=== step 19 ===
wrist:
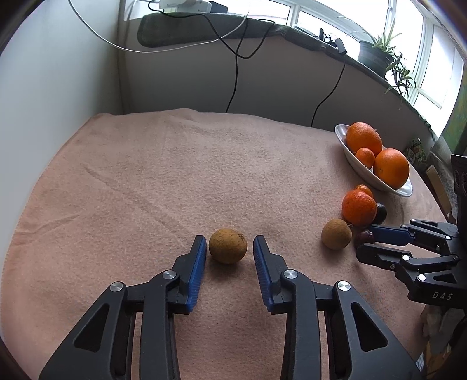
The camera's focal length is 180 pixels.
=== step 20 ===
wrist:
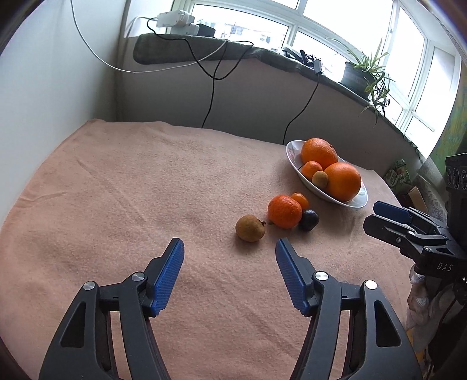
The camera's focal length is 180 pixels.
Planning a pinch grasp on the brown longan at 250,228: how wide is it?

about 0.030 meters

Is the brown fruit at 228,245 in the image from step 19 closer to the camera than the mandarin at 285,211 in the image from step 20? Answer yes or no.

yes

